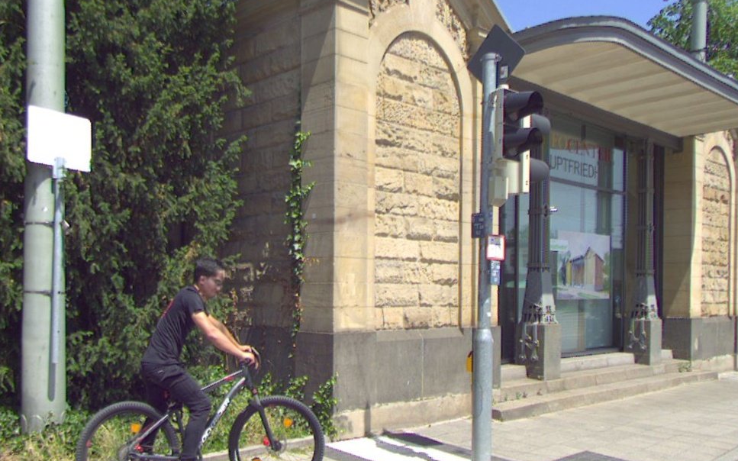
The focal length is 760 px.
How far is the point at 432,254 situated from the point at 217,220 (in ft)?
8.66

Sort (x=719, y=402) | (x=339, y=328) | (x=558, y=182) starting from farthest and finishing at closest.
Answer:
(x=558, y=182) > (x=719, y=402) > (x=339, y=328)

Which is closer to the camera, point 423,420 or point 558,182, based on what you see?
point 423,420

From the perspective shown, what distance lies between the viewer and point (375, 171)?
787cm

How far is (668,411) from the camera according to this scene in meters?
9.73

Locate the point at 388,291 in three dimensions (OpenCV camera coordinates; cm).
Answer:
(19, 61, 799)

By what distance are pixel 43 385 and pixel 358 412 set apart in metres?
3.02

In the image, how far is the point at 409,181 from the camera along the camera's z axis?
27.5ft

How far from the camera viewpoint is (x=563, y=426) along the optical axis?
8482 mm

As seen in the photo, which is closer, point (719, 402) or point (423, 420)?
point (423, 420)

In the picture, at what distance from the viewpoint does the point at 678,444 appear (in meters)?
7.96

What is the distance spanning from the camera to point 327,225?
7.44 meters

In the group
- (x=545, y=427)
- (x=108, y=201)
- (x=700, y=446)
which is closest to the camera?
(x=108, y=201)

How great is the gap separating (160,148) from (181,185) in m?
0.58

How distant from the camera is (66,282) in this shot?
6.62 meters

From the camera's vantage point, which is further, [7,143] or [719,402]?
[719,402]

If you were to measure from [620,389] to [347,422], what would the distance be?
17.4ft

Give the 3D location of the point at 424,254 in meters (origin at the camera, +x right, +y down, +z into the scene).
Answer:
(0.59, 0.26, 8.51)

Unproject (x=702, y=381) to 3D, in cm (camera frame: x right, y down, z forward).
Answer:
(528, 235, 1274)

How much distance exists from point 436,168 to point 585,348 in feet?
16.2

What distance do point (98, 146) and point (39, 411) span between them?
2.48m

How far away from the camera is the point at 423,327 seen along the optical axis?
841 cm

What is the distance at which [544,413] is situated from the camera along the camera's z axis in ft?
30.1
